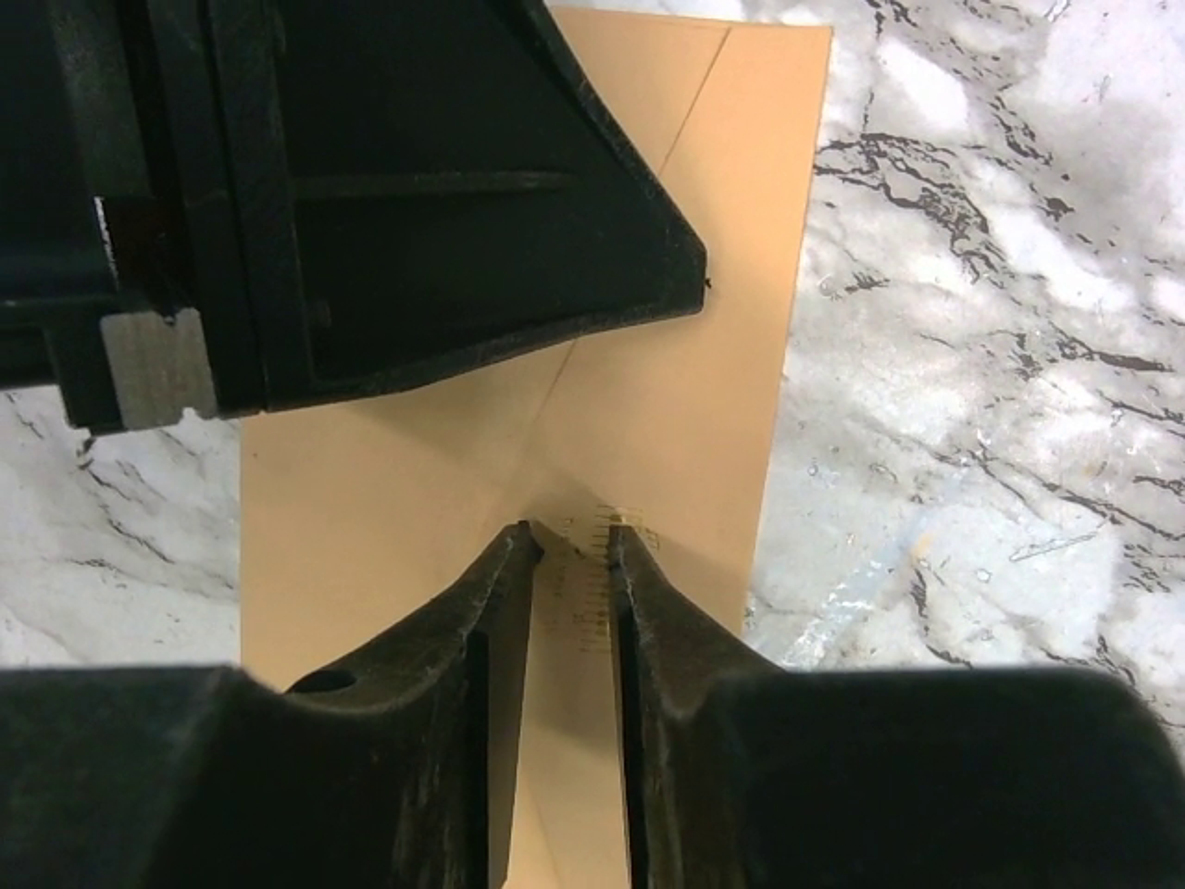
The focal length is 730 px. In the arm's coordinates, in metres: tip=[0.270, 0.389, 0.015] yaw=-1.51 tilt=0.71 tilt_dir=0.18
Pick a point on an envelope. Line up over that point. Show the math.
Envelope: pixel (639, 425)
Going straight down, the gripper lands at: (572, 539)
Gap right in the picture ≈ 0.014 m
Gap up in the picture ≈ 0.024 m
Picture right, in the arm's axes = (cos(yaw), sin(yaw)) = (cos(-1.51), sin(-1.51)) = (0.061, -0.998)
Picture up, in the arm's axes = (-sin(yaw), cos(yaw)) = (0.998, 0.061)
Move = gap right · picture right + gap up · picture up = 0.014 · (0.061, -0.998) + 0.024 · (0.998, 0.061) = (0.025, -0.013) m
Target = tip + move = (0.270, 0.389) + (0.025, -0.013) = (0.295, 0.376) m
Distance to move = √(0.025² + (-0.013)²) = 0.028 m
Lined up to begin with (within 0.02 m)? 0.028 ≥ 0.02, so no
